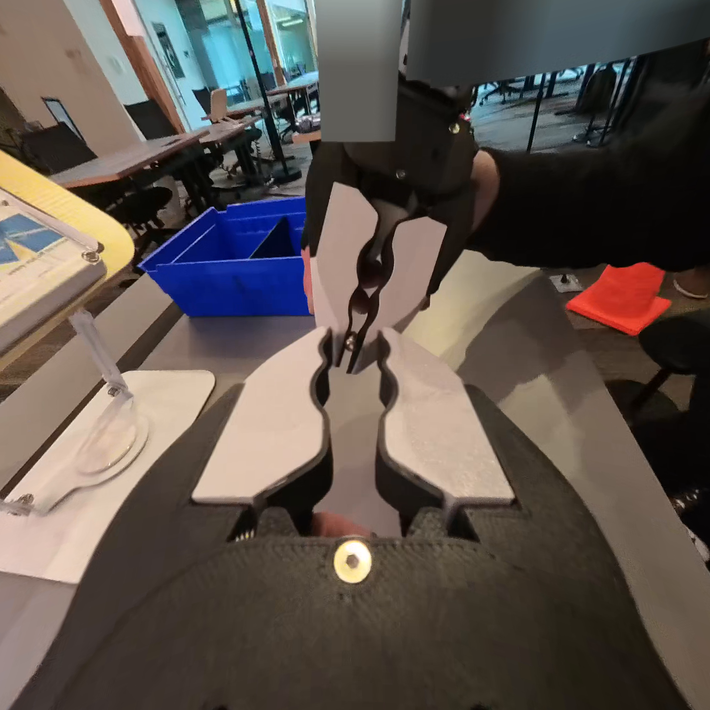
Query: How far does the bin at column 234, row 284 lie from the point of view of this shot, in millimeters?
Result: Its depth is about 416 millimeters.
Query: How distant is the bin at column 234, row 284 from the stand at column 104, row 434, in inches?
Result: Looks like 9 inches.
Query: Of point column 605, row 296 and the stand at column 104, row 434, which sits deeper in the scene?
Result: That's point column 605, row 296.
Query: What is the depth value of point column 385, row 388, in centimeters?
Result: Roughly 10 centimeters from the viewpoint.
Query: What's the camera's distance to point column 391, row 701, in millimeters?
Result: Close to 37 millimeters.
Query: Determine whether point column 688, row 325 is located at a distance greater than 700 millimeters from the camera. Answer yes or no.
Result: no
